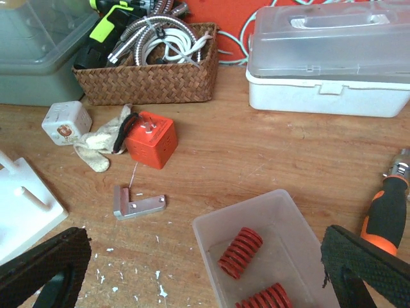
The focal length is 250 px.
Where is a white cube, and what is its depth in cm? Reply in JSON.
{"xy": [66, 122], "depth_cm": 40.8}
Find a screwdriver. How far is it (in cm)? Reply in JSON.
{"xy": [387, 212], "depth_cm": 28.2}
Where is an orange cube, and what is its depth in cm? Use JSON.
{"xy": [151, 139], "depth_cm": 36.0}
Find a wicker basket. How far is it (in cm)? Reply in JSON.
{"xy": [147, 70], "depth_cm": 43.5}
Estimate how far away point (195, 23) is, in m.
0.540
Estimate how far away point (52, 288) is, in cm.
8.2
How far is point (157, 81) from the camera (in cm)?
45.0
